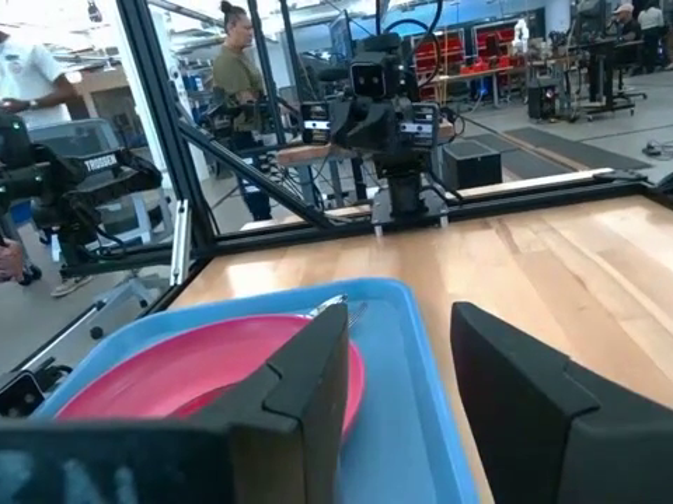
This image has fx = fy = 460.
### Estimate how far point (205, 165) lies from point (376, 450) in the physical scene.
Roughly 653 mm.

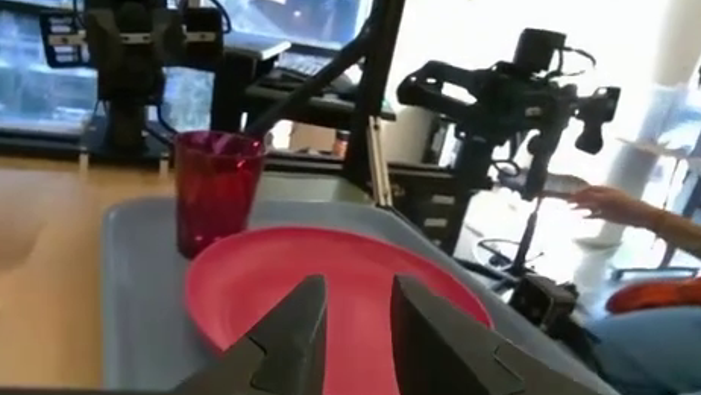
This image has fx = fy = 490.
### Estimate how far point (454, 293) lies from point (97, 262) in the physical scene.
Roughly 316 mm.

